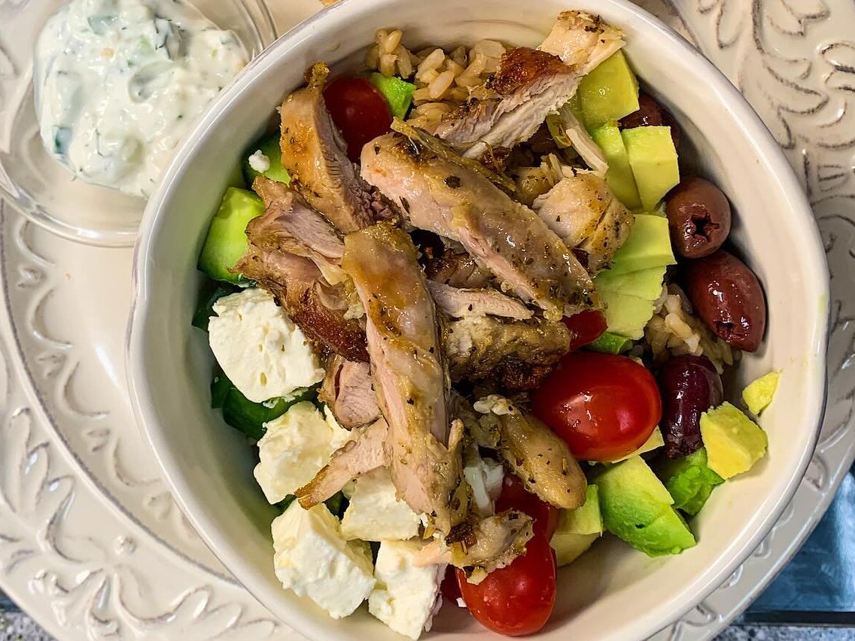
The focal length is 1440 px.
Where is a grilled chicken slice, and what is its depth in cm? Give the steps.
Position in the image: (406, 369)
Opposite edges: (376, 224), (441, 530)
Size in pixels = √((441 - 376)² + (530 - 224)²) = 313 px
True size ≈ 6.9 cm
Depth = focal length · true size / size in pixels = 1440 · 6.9 / 313 = 31.7 cm
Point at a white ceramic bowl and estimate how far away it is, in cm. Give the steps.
Position in the image: (604, 572)
Opposite edges: (138, 257), (821, 404)
Size in pixels = √((821 - 138)² + (404 - 257)²) = 699 px
True size ≈ 16.5 cm
Depth = focal length · true size / size in pixels = 1440 · 16.5 / 699 = 34.0 cm
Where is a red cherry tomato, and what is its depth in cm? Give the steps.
Position in the image: (599, 404)
Opposite edges: (535, 392), (660, 417)
Size in pixels = √((660 - 535)² + (417 - 392)²) = 127 px
True size ≈ 3.0 cm
Depth = focal length · true size / size in pixels = 1440 · 3.0 / 127 = 34.0 cm
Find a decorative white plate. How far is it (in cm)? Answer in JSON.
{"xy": [62, 308], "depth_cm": 40.5}
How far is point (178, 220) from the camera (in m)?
0.348
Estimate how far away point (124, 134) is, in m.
0.376
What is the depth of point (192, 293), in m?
0.365
